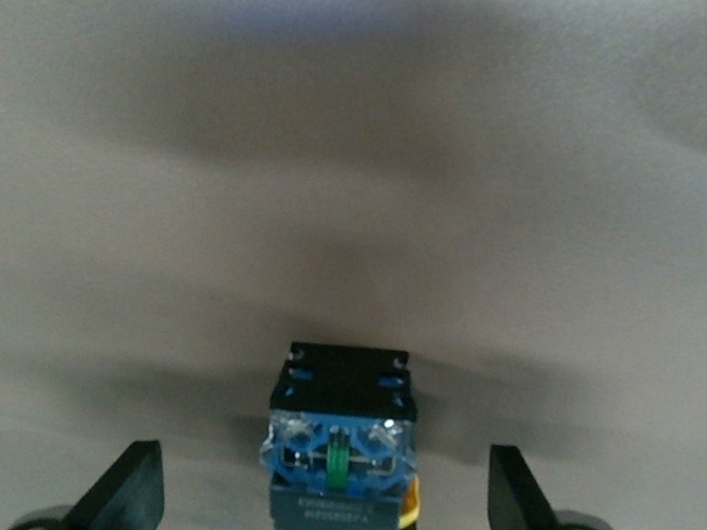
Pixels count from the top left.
quick check: the spot at (259, 121) or the spot at (681, 501) closer to cam?
The spot at (259, 121)
Estimate how far from the lens the spot at (489, 219) is. A rough figure will do.
0.13m
the spot at (285, 448) further than 0.07m from cam
True or false?
True
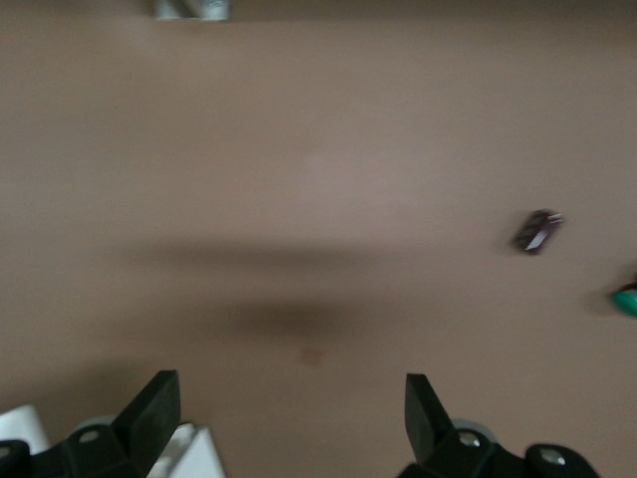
Estimate how far from the lens the spot at (523, 405) is. A rough figure will do.
0.49m
the spot at (348, 96) further than 0.9m from cam
True or false?
False
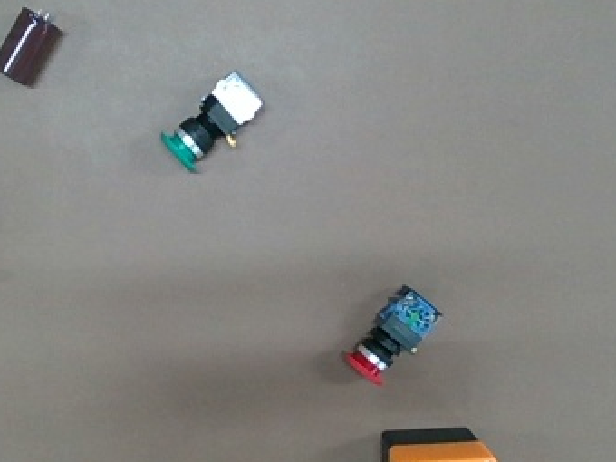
Estimate how far from the lens the spot at (270, 343) is. A rough figure will do.
0.58m
the spot at (270, 196) further than 0.26m from cam
True or false?
True
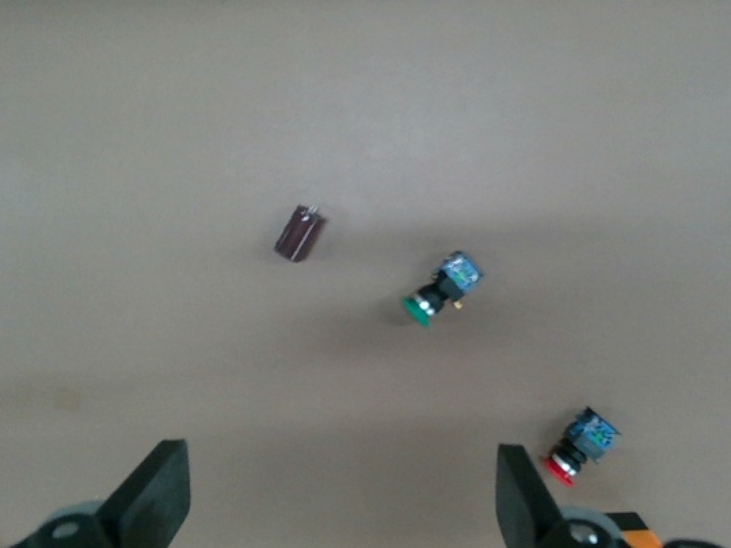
Estimate how far from the lens the spot at (320, 441) is. A rough figure will do.
0.57m
the spot at (106, 246) further than 0.4m from cam
True or false?
True
